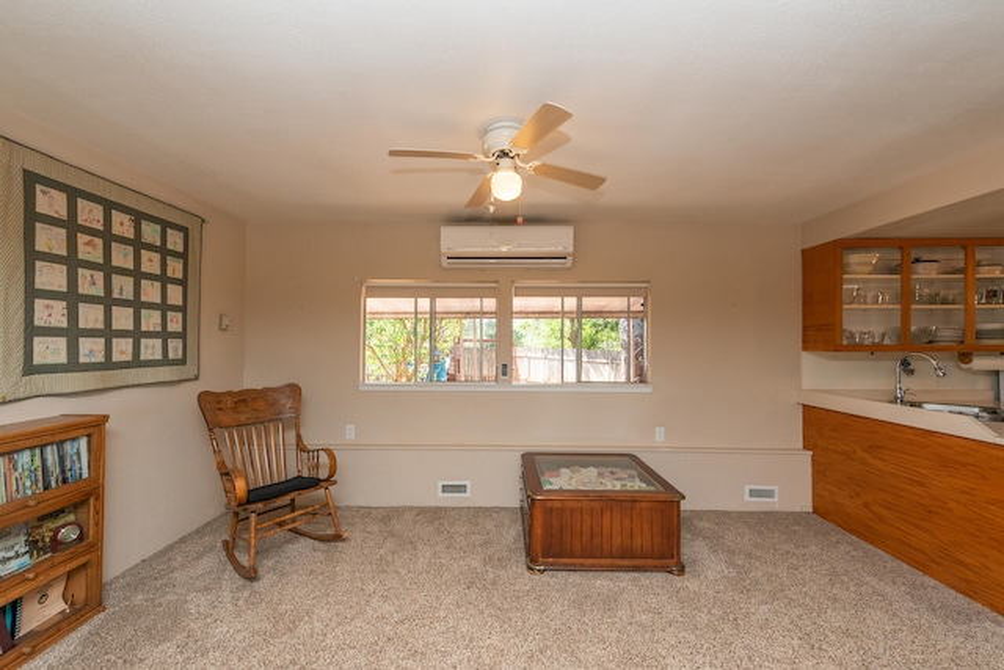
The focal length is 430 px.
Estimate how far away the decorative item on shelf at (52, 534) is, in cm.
186.3
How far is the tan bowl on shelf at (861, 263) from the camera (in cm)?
308.4
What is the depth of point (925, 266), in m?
3.068
